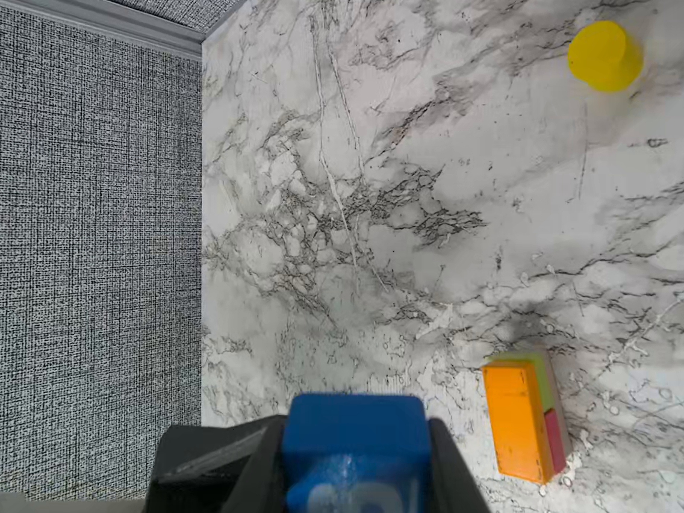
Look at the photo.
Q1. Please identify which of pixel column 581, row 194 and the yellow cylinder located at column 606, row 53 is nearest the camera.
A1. the yellow cylinder located at column 606, row 53

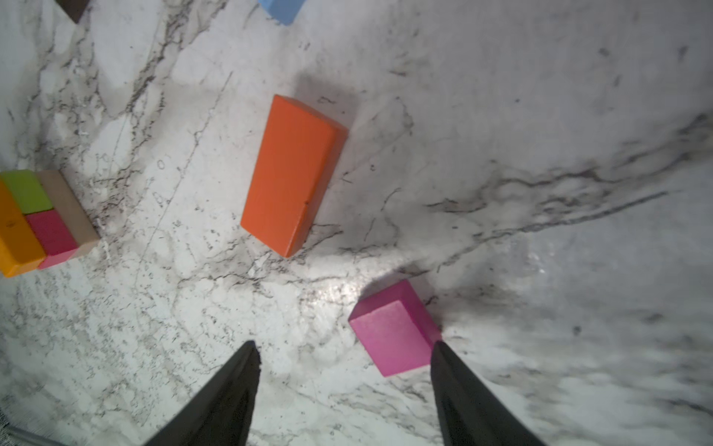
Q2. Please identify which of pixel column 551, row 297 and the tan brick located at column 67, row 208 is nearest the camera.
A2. pixel column 551, row 297

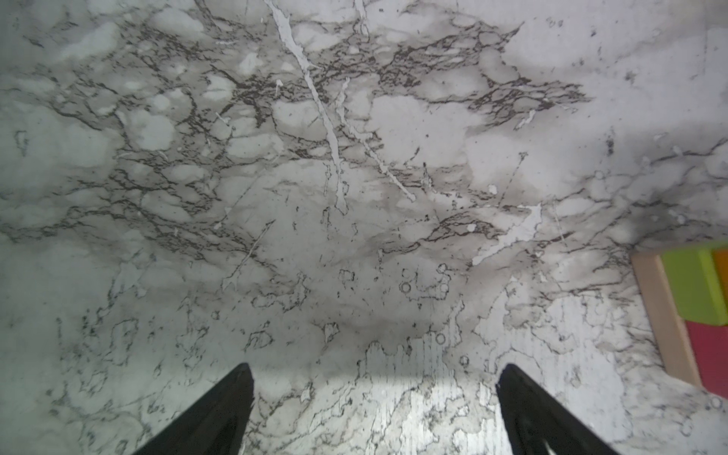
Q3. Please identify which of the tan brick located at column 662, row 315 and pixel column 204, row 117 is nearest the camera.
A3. the tan brick located at column 662, row 315

